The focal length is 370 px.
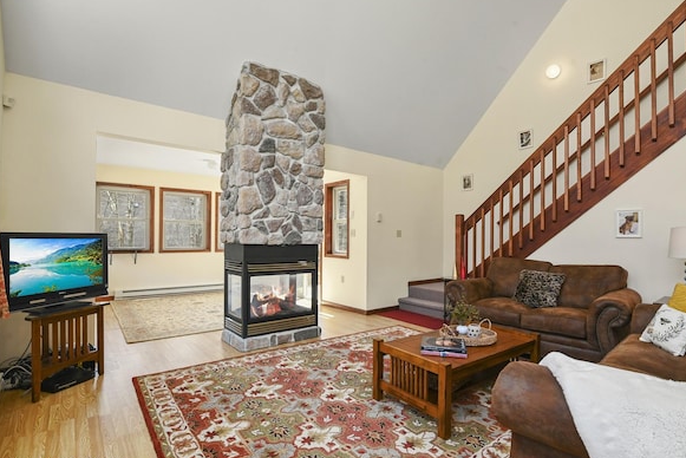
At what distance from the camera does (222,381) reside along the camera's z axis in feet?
9.61

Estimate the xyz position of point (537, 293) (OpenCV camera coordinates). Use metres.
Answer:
(2.06, 0.68, 3.79)

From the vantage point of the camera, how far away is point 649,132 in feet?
12.3

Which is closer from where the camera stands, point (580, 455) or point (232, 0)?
point (580, 455)

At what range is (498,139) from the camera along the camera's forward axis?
5647 millimetres

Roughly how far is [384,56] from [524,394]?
13.2 feet

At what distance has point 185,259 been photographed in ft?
24.9

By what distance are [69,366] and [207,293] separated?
14.7 ft

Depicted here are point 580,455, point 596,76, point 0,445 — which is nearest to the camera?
point 580,455

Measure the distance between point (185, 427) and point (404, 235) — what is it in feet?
14.1

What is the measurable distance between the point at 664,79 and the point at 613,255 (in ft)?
6.77

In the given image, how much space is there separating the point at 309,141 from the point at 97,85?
2.09m

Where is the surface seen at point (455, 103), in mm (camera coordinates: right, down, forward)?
(1661, -1851, 5379)

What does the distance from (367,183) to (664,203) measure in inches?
136

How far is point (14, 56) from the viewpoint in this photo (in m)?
3.08

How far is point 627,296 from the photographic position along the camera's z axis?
3.16 m

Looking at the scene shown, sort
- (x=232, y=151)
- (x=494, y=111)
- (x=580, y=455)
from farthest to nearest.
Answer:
1. (x=494, y=111)
2. (x=232, y=151)
3. (x=580, y=455)

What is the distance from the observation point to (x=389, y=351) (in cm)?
245

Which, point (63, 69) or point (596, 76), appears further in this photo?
point (596, 76)

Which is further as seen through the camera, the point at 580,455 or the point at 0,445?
the point at 0,445

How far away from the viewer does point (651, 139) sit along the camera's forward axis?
3.73m

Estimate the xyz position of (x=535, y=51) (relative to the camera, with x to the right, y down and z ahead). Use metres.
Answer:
(2.79, -2.57, 5.26)

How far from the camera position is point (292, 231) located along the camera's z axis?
416 cm
